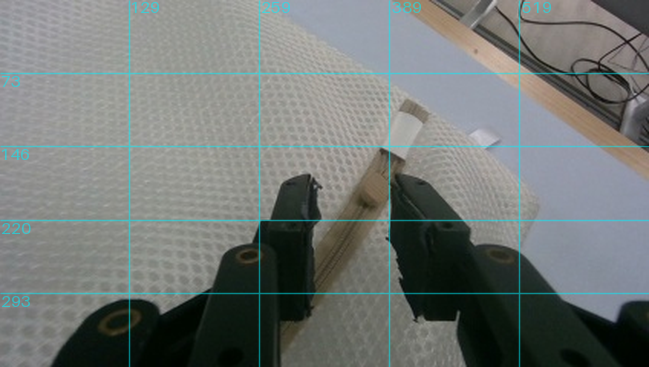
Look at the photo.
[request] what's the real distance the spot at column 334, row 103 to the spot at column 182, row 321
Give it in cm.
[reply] Approx. 11.5 centimeters.
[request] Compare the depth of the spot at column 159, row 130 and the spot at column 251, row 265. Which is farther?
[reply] The spot at column 159, row 130.
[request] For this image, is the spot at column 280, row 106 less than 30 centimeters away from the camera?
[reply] Yes.
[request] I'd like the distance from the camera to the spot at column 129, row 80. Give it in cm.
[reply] Approx. 14.0 centimeters.
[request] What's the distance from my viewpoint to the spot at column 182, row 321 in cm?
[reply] Approx. 6.3 centimeters.
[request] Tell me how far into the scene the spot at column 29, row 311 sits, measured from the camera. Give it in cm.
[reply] Approx. 9.7 centimeters.
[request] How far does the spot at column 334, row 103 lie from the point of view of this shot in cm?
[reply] Approx. 15.4 centimeters.
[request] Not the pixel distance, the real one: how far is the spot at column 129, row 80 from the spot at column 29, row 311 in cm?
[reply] Approx. 9.2 centimeters.
